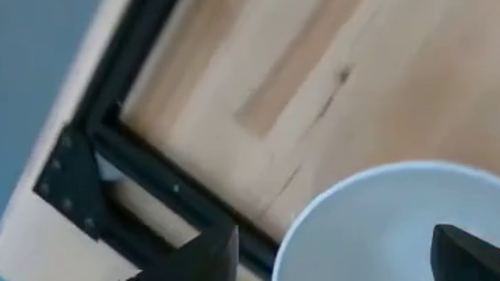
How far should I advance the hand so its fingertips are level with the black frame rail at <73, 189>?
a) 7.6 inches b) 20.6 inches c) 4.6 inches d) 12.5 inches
a)
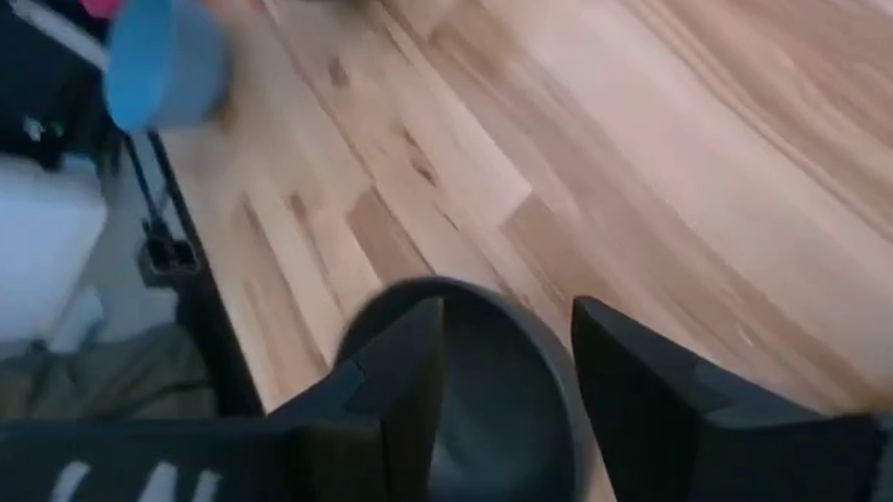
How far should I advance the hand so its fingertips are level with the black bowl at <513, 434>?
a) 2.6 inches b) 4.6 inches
b)
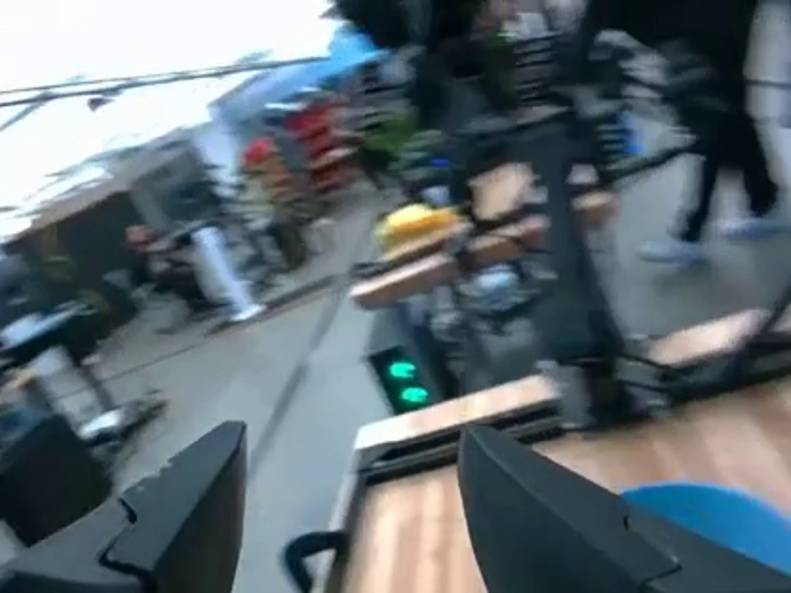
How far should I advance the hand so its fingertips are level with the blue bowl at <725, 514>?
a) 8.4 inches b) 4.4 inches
a)
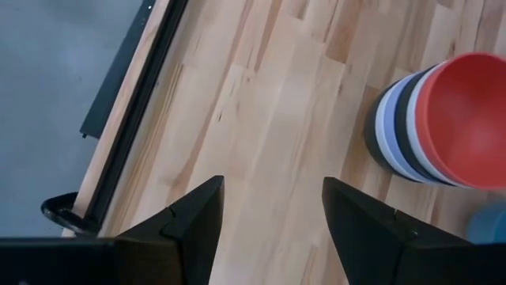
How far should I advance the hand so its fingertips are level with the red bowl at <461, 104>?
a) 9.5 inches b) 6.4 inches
a)
